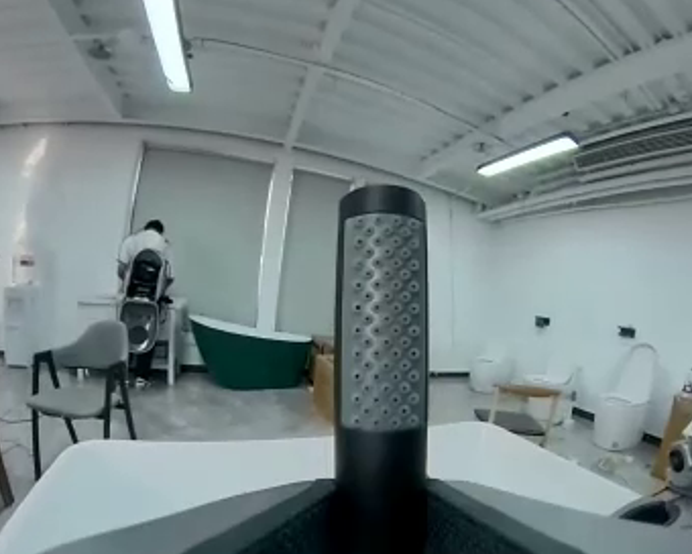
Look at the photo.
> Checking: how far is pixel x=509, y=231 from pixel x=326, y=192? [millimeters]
Pixel x=509, y=231 and pixel x=326, y=192 sit about 2808 mm from each other.
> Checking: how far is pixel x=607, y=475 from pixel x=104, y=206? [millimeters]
Pixel x=607, y=475 and pixel x=104, y=206 sit about 5450 mm from each other.
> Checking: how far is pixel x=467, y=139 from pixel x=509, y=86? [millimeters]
Pixel x=467, y=139 and pixel x=509, y=86 sit about 881 mm from each other.
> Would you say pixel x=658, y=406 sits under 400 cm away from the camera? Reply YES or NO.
YES
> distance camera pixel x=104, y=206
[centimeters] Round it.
The distance from the camera to pixel x=104, y=206 is 314 cm.
